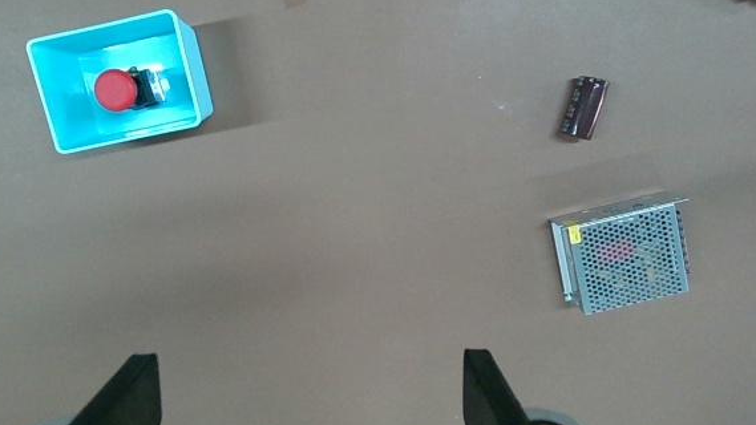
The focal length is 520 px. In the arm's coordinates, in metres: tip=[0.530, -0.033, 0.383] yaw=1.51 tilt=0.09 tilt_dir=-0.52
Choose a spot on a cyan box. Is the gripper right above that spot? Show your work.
Cyan box: at (191, 80)
Going straight down, the gripper lands at: (352, 164)
Gap right in the image ~ -0.145 m
Gap up in the image ~ 0.092 m
Image right, in the arm's axes = (cos(yaw), sin(yaw)) = (cos(1.51), sin(1.51)) = (0.061, 0.998)
Image up, in the arm's axes = (-sin(yaw), cos(yaw)) = (-0.998, 0.061)
Move = gap right * image right + gap up * image up = -0.145 * (0.061, 0.998) + 0.092 * (-0.998, 0.061) = (-0.101, -0.139) m
Target = tip + move = (0.530, -0.033) + (-0.101, -0.139) = (0.429, -0.172) m
Distance to move = sqrt((-0.101)**2 + (-0.139)**2) = 0.172 m
Lined up (within 0.02 m)? 0.172 >= 0.02, so no
